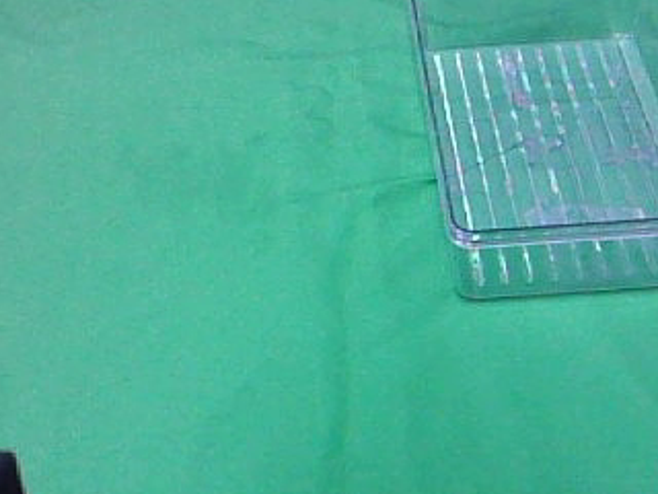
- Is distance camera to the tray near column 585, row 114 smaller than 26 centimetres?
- No.
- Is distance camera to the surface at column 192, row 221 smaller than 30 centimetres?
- No.
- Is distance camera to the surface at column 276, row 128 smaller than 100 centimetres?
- Yes.
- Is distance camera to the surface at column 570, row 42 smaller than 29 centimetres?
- No.
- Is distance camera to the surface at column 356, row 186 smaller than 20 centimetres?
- No.
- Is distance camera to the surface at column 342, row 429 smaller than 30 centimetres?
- No.
